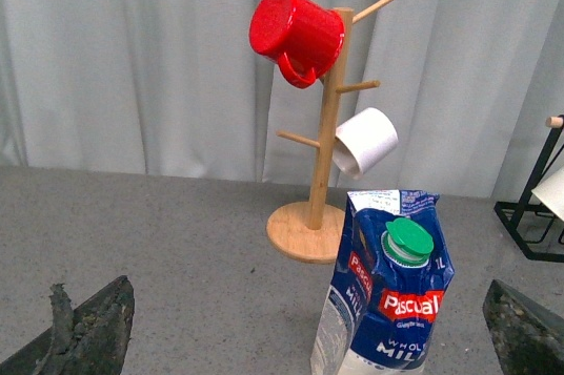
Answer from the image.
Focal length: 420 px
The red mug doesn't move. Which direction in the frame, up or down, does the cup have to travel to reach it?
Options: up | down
up
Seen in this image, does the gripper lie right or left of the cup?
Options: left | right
left
